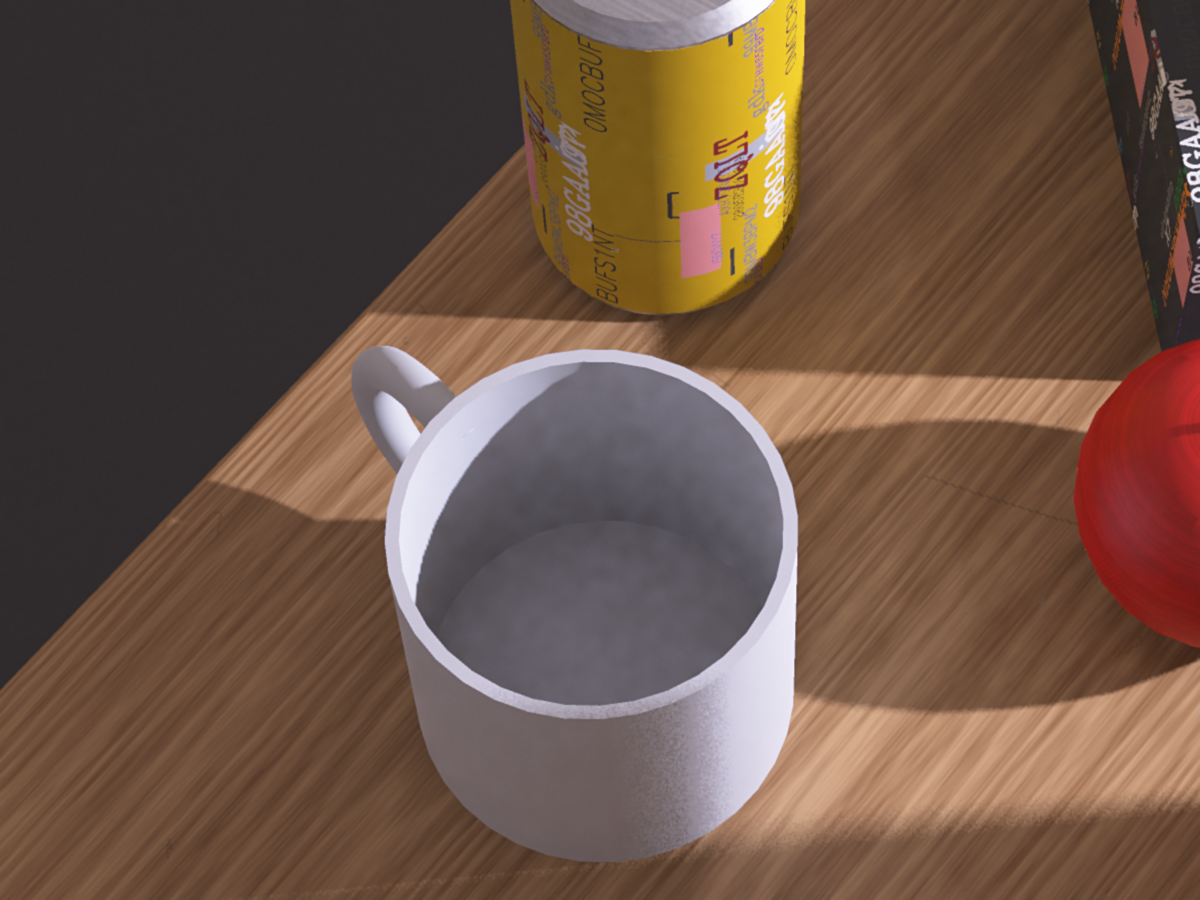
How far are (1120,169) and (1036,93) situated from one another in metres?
0.03

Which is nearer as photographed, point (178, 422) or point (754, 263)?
point (754, 263)

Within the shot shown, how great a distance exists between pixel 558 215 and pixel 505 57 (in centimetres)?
89.4

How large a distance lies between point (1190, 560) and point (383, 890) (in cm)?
19.4

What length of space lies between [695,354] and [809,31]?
0.10 m

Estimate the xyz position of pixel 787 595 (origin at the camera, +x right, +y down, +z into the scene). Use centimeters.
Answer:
(3.9, 3.0, 74.0)

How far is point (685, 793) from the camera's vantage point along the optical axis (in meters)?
0.77

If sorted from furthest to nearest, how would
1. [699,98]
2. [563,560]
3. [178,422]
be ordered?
[178,422] → [563,560] → [699,98]

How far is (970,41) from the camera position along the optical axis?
89.6 cm

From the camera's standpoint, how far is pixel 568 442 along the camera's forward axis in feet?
2.61

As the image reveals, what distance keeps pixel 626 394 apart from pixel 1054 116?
0.17m

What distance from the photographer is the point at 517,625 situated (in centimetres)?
82.0

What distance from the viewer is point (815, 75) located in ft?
2.93

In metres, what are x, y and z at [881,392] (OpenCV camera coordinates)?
(0.068, -0.014, 0.849)

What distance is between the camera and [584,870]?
0.80 meters

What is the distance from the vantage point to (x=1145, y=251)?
0.86m

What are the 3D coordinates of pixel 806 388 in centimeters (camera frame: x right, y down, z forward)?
(5.0, -1.5, 85.1)

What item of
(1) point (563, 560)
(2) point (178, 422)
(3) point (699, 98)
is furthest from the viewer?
(2) point (178, 422)

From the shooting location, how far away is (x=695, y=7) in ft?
2.48

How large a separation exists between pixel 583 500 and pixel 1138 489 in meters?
0.13

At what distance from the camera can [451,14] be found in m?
1.73

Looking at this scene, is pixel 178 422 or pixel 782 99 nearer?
pixel 782 99
